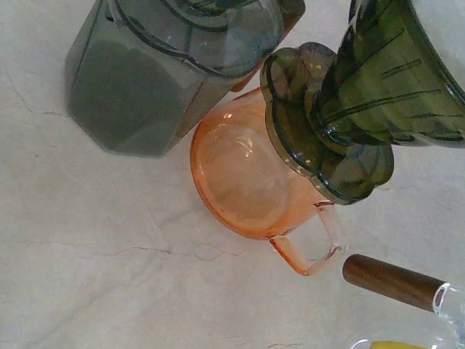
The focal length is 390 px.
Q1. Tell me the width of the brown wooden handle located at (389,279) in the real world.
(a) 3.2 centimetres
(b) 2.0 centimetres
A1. b

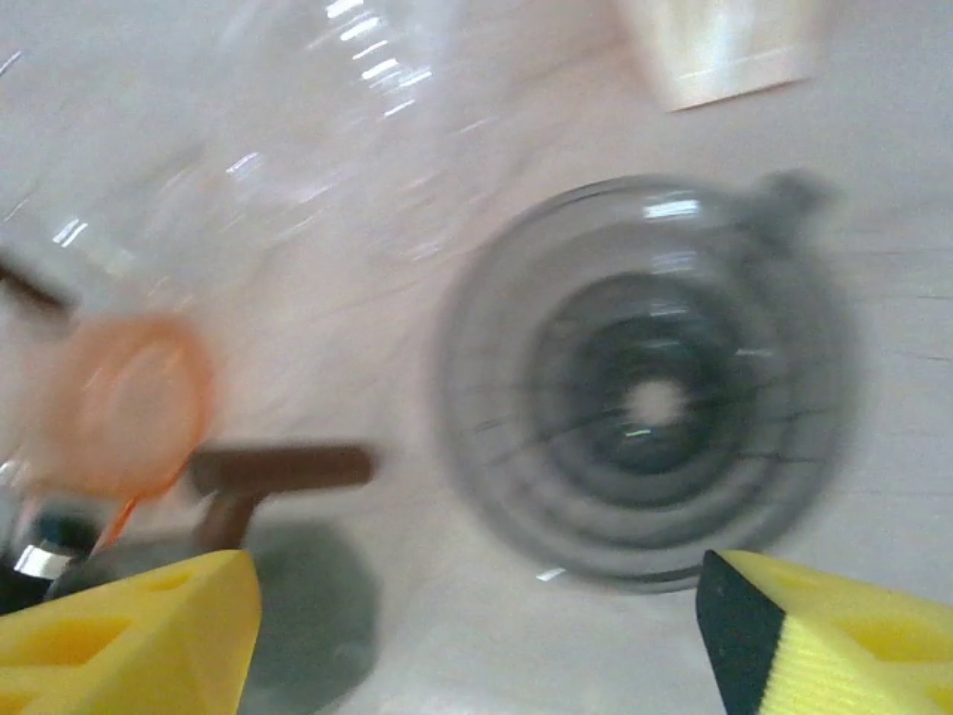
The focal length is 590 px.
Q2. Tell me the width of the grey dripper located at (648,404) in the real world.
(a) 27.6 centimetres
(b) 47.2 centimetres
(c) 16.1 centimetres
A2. c

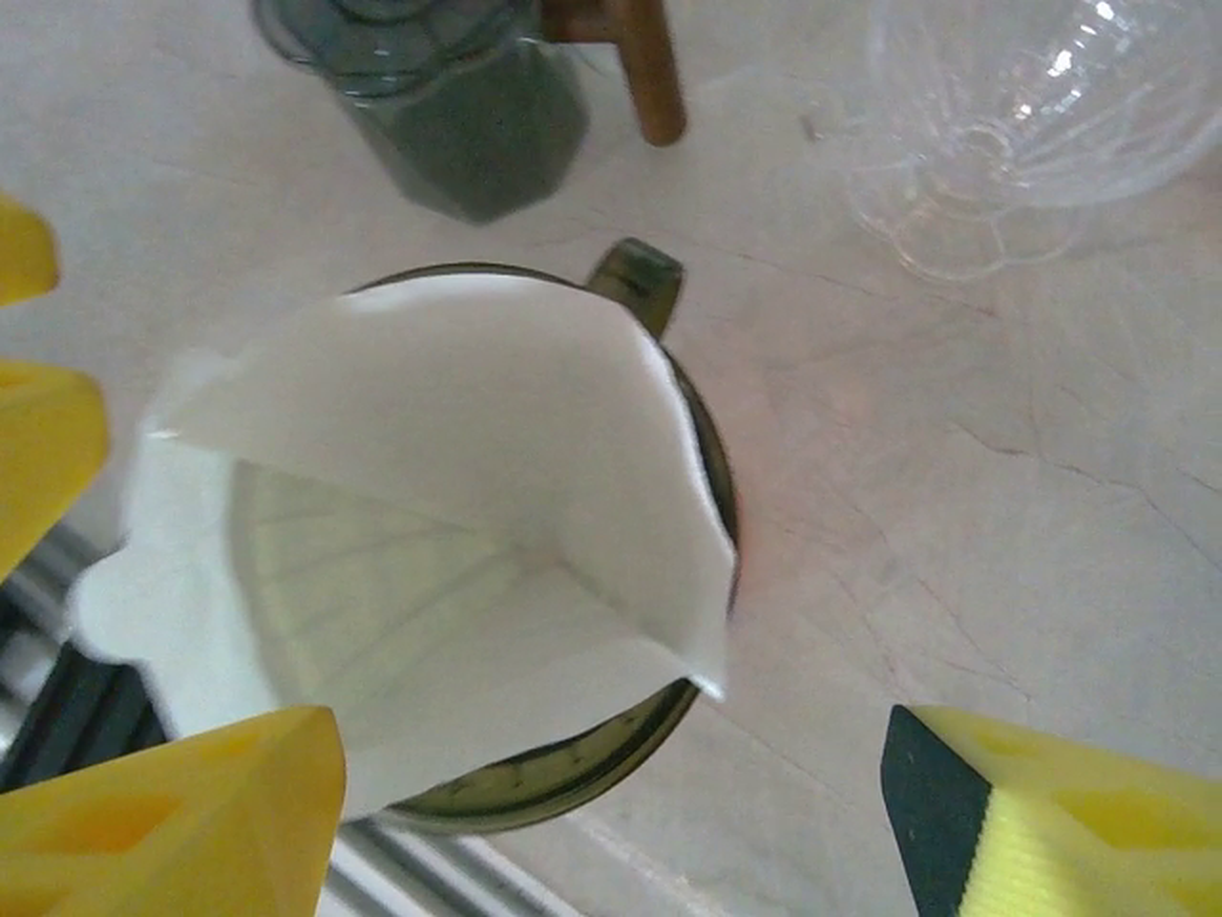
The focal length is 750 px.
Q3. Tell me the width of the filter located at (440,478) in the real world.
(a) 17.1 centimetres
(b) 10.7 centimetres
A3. b

